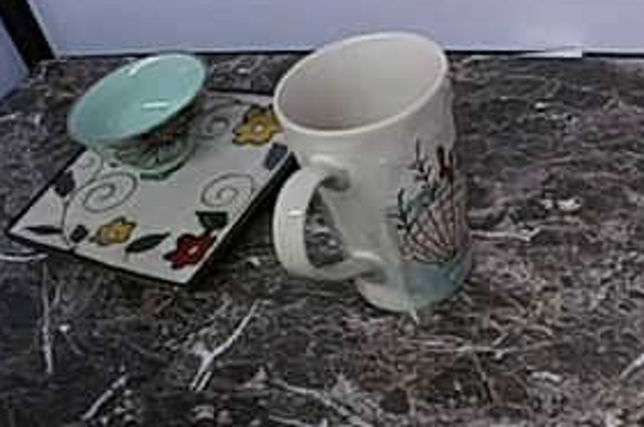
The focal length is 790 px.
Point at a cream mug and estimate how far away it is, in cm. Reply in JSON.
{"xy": [394, 226], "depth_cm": 39.5}
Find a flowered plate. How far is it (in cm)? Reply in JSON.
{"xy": [123, 219], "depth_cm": 60.3}
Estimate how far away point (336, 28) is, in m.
0.735
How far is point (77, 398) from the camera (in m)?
0.476
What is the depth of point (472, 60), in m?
0.620
